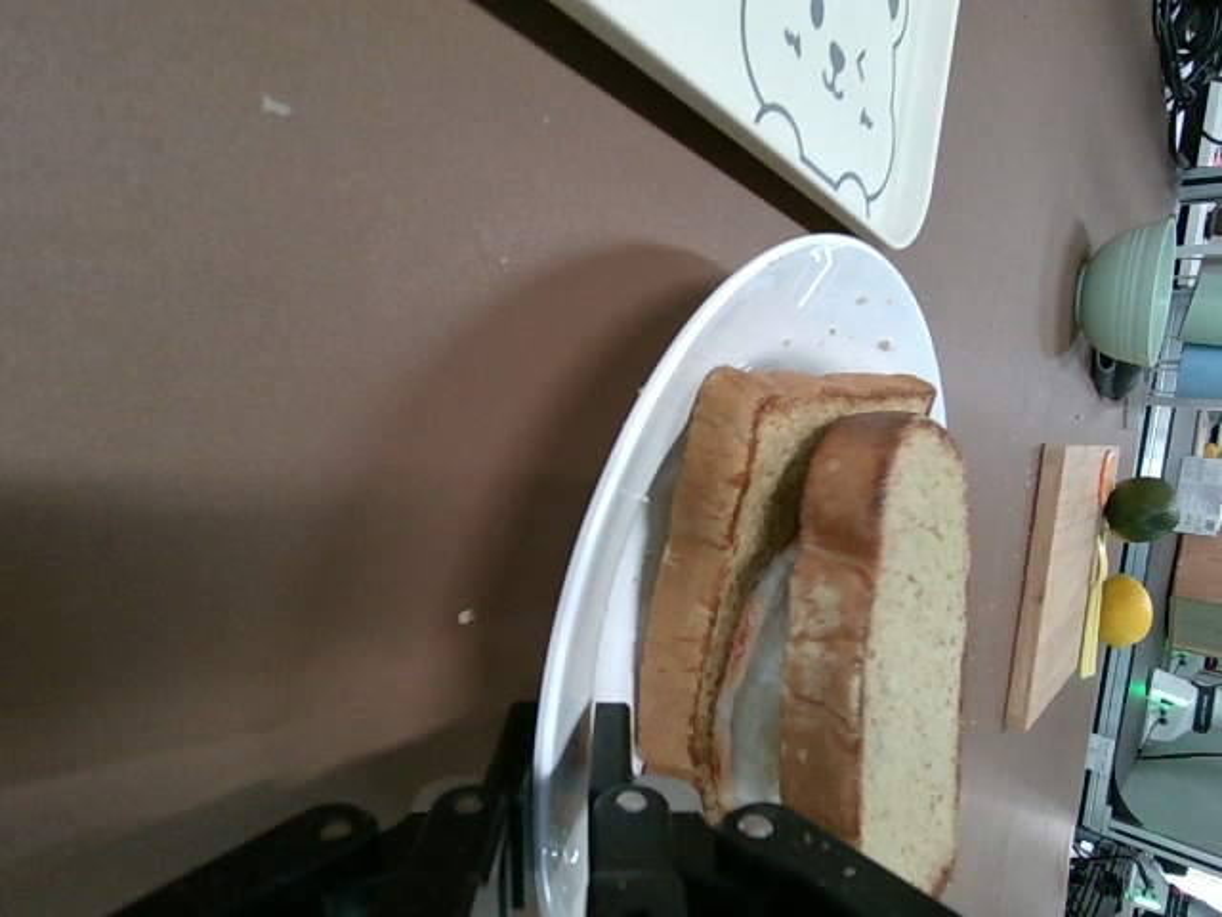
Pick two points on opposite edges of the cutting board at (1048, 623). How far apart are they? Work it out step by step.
Actual size: about 24.7 cm
Endpoints: (1029, 728), (1081, 446)
Size in the image = sqrt((1081 - 1029)^2 + (728 - 446)^2) = 287 px
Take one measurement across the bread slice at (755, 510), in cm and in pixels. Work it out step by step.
Actual size: about 10.4 cm
Endpoints: (637, 734), (827, 376)
Size in the image = sqrt((827 - 637)^2 + (734 - 376)^2) = 405 px
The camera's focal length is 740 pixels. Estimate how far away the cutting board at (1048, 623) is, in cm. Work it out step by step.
Distance = focal length * actual size / size in the image = 740 * 24.7 / 287 = 63.7 cm
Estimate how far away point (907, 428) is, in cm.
17.9
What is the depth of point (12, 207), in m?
0.092
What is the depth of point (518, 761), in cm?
13.6
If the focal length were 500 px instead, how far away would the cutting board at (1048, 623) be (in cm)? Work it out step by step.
Distance = focal length * actual size / size in the image = 500 * 24.7 / 287 = 43.0 cm
